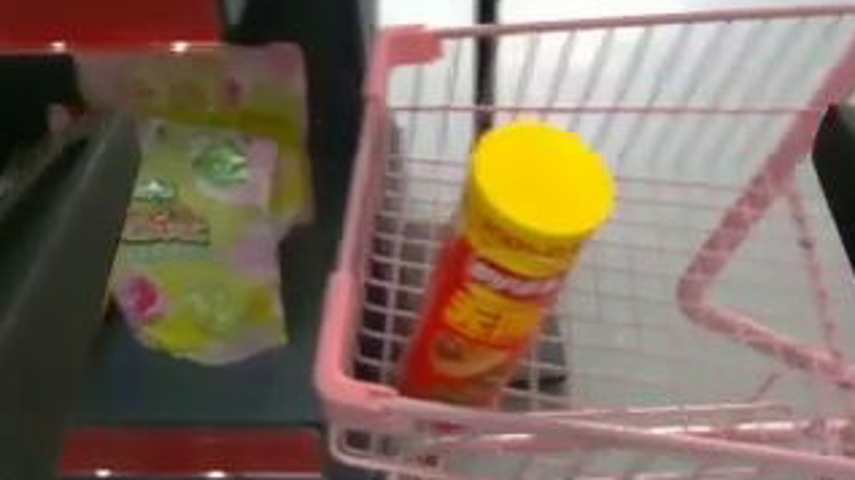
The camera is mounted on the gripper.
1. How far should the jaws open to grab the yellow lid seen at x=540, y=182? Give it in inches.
2.6 in
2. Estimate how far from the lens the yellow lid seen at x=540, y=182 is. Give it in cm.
Depth: 40.7 cm.
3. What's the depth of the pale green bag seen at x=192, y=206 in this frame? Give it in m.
The depth is 0.608 m.
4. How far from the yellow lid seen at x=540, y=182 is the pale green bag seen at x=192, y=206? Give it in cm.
Straight line: 29.1 cm.
